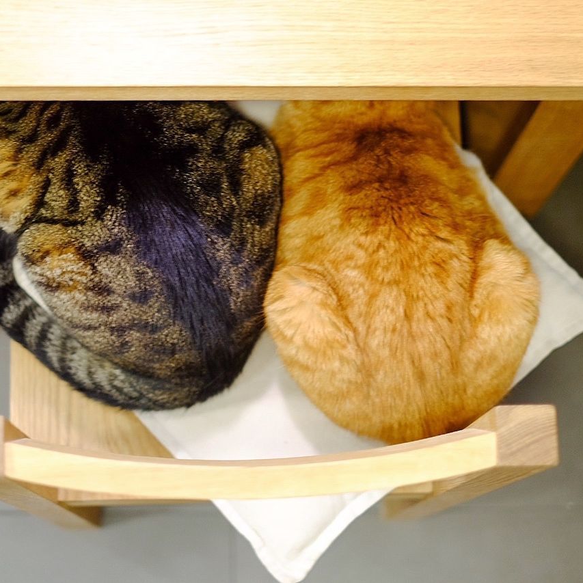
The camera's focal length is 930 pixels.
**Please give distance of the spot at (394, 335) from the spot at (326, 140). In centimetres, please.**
23.0 cm

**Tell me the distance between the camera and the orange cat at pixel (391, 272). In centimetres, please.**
88.5 cm

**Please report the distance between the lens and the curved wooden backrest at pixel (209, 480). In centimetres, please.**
62.2 cm

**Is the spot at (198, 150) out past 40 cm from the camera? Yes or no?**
yes

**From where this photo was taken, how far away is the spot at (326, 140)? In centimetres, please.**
97.1 cm

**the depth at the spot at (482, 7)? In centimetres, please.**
71.7 cm

